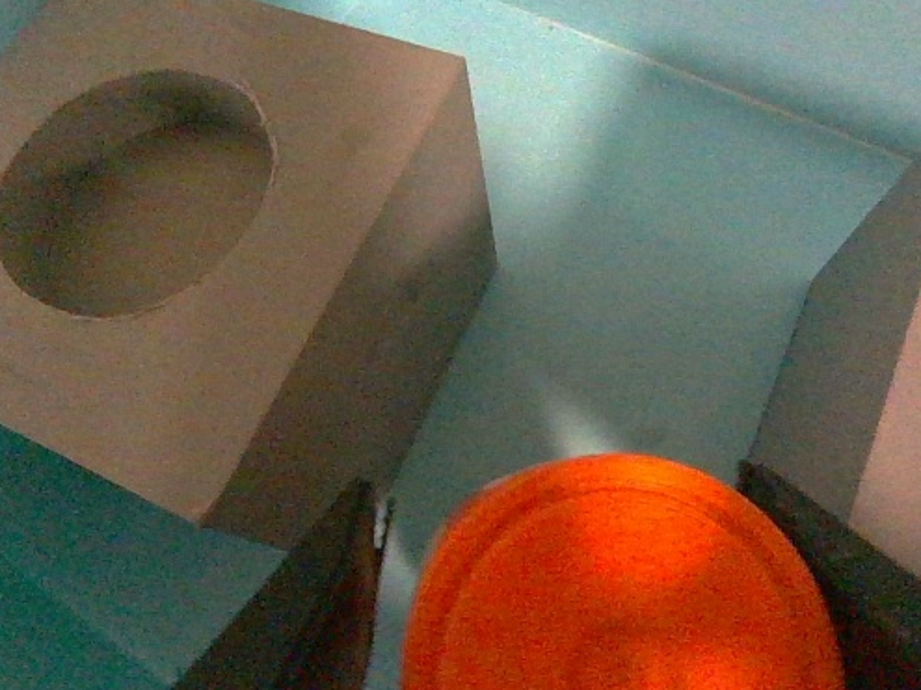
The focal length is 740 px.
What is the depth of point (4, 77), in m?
0.140
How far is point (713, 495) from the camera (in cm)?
8.0
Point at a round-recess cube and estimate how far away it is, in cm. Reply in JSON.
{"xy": [175, 229], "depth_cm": 13.6}
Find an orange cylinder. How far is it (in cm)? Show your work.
Pixel: (622, 612)
Edges: (413, 606), (827, 606)
Apparent size = 827 − 413 = 414 px
Physical size ≈ 4.3 cm
Distance = focal length × physical size ÷ apparent size = 740 × 4.3 ÷ 414 = 7.7 cm
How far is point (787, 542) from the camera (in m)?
0.080
